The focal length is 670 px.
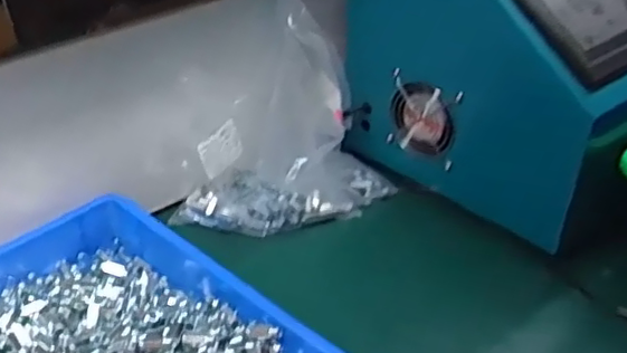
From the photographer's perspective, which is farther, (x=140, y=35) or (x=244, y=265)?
(x=244, y=265)

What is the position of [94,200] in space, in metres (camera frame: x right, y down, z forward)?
(-0.230, 0.025, 0.670)

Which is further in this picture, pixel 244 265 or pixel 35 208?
pixel 244 265

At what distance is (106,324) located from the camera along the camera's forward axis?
559 millimetres

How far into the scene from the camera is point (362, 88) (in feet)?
2.65

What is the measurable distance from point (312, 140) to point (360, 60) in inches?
4.93

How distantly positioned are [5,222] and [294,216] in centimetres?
30.9

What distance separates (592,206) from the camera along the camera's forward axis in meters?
0.70

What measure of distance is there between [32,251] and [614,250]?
566 millimetres

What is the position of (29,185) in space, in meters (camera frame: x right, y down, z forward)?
(-0.286, 0.010, 0.634)

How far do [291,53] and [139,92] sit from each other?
0.17 metres

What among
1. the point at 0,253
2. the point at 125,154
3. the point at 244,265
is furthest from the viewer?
the point at 244,265

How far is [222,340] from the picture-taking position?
54.0 centimetres

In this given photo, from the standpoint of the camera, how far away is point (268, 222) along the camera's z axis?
0.74m

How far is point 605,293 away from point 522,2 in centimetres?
28.8

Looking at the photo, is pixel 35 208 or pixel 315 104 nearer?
pixel 35 208

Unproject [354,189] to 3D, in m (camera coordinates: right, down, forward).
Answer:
(0.043, 0.015, 0.795)

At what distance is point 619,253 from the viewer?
2.279ft

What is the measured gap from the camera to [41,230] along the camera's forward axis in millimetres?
637

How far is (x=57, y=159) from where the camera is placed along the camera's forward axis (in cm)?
64.3

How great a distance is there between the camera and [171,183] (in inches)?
29.30

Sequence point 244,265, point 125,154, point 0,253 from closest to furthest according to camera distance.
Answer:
1. point 0,253
2. point 125,154
3. point 244,265

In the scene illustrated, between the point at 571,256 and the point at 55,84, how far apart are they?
53.5 cm
